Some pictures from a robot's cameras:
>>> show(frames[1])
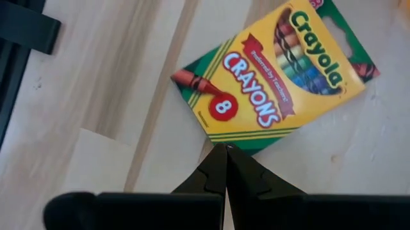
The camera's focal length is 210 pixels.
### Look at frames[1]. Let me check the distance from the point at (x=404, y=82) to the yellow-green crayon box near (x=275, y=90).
It's about 8.6 centimeters.

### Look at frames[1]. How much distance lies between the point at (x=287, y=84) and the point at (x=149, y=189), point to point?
It's about 11.6 centimeters.

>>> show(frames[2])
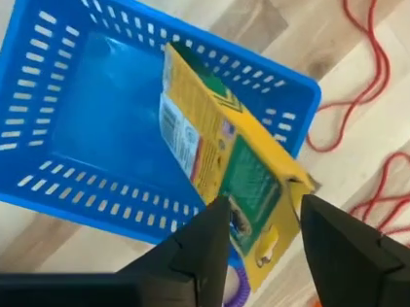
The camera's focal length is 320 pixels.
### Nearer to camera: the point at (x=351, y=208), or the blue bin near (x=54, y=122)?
The nearer one is the blue bin near (x=54, y=122).

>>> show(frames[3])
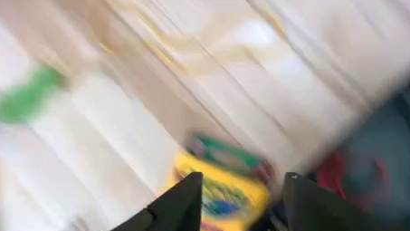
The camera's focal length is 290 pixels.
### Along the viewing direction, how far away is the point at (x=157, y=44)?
Somewhere near 23.9 centimeters.

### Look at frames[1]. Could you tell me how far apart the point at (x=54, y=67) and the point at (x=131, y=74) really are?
roughly 5.9 centimeters

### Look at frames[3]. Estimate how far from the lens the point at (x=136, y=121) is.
24.2 centimeters.

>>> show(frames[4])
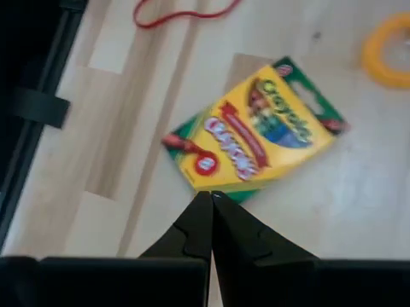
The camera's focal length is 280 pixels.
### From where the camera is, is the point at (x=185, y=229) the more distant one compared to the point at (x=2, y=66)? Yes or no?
No.

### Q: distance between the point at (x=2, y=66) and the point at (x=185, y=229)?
Straight line: 27.6 centimeters.

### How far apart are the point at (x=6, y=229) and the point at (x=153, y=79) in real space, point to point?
17.7 centimeters

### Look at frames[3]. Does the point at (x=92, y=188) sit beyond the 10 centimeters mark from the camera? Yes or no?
Yes.

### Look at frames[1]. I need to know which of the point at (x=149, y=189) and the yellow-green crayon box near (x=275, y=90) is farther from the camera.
The point at (x=149, y=189) is deeper.

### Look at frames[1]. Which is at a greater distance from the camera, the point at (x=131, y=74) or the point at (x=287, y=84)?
That's the point at (x=131, y=74).

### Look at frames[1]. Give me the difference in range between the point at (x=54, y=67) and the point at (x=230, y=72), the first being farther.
2.2 centimeters, approximately.

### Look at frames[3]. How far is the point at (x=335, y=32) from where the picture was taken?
The point at (x=335, y=32) sits about 21.4 centimeters away.

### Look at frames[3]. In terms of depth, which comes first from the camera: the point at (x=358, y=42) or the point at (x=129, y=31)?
It's the point at (x=358, y=42).

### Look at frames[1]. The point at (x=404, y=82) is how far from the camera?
13.3 centimeters, roughly.

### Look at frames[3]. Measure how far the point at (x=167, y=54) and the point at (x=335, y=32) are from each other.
It comes to 12.7 centimeters.

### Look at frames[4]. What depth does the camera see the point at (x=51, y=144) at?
About 22.6 centimeters.

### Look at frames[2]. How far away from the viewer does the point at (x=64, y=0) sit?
It's about 16.5 centimeters away.

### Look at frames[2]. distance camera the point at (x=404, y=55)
About 22.8 centimeters.

